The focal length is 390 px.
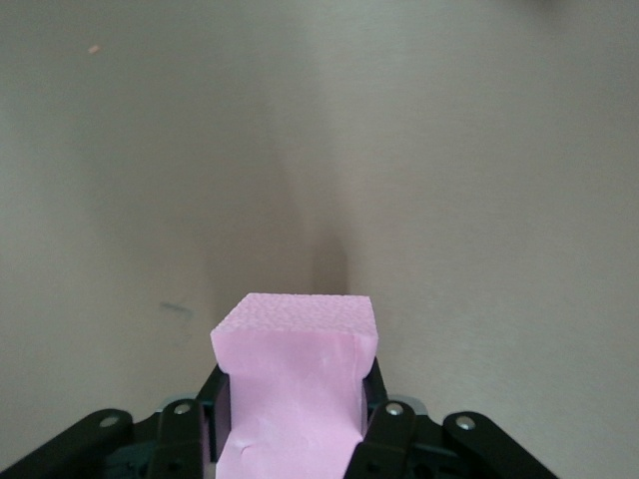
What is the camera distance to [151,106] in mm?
218

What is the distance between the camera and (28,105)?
22.3 centimetres

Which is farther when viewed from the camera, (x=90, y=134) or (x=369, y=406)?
(x=90, y=134)

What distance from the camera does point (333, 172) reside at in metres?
0.21

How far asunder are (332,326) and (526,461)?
0.07m

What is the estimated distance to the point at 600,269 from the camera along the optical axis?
0.21m

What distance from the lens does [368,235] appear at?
0.22 meters

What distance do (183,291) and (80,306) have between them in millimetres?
65

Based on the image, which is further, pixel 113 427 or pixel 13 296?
pixel 13 296

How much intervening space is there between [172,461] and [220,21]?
215 mm

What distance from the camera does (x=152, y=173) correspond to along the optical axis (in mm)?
221

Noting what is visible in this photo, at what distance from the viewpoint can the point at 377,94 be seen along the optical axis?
8.26 inches

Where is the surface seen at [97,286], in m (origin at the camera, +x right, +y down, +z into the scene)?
(-0.134, 0.026, 0.228)

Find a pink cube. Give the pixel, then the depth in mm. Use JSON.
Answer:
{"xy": [297, 374], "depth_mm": 136}

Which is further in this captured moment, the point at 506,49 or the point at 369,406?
the point at 506,49

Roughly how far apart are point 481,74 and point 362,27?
69 mm

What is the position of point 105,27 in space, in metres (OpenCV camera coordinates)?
(-0.123, -0.122, 0.217)

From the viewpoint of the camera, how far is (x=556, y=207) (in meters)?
0.21
